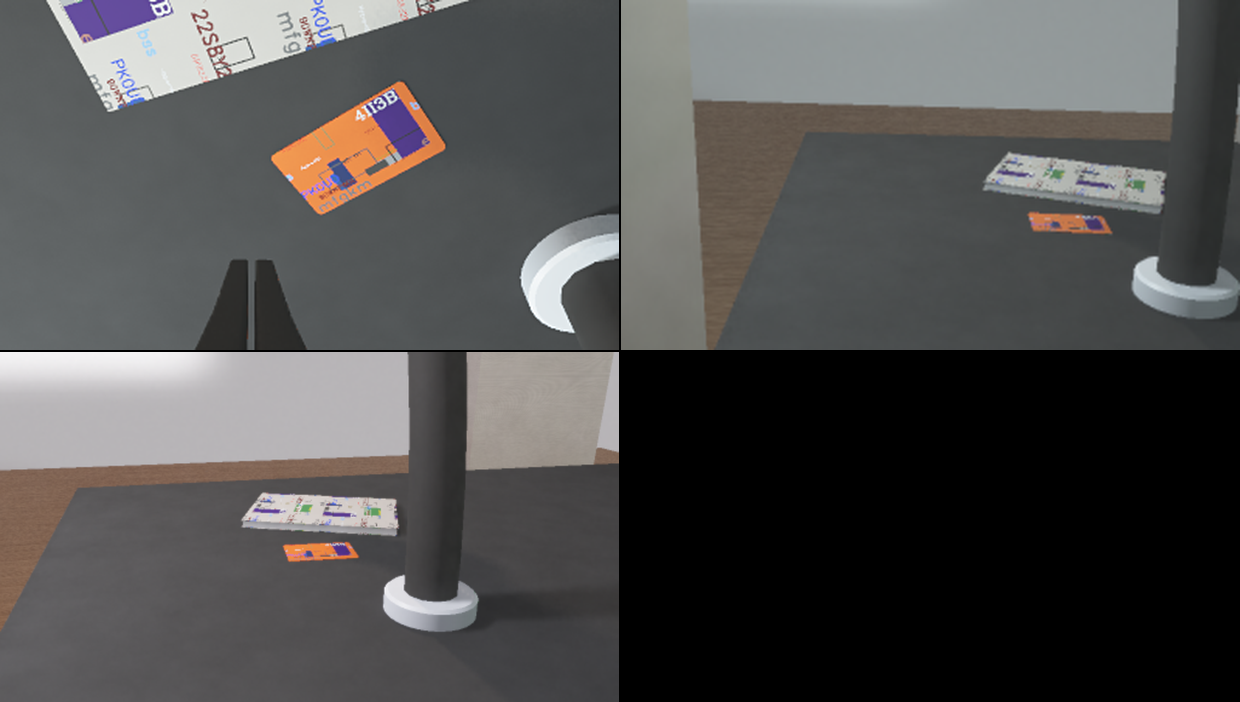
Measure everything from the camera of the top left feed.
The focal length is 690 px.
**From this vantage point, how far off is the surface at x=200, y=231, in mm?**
432

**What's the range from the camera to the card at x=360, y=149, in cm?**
40.1

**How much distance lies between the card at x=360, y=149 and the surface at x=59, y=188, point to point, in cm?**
18.0

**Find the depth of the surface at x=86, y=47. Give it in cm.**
34.1

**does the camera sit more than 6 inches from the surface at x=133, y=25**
Yes

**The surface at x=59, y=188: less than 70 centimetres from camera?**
Yes

